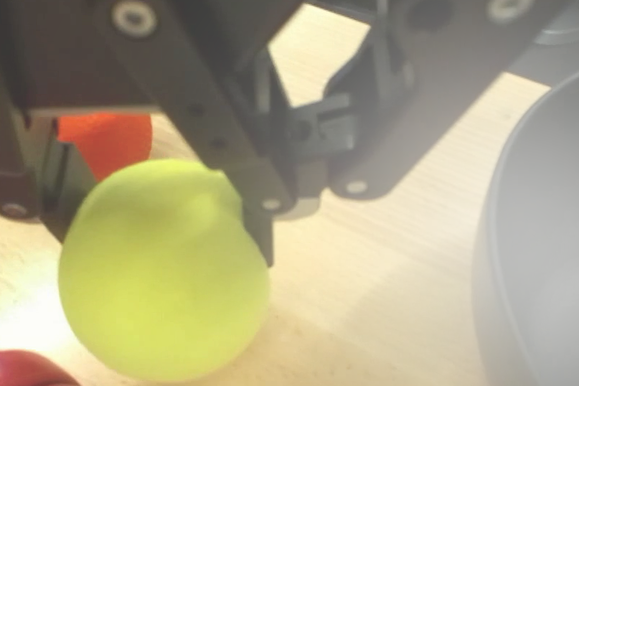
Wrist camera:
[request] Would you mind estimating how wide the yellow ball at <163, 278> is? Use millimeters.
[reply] 54 millimeters
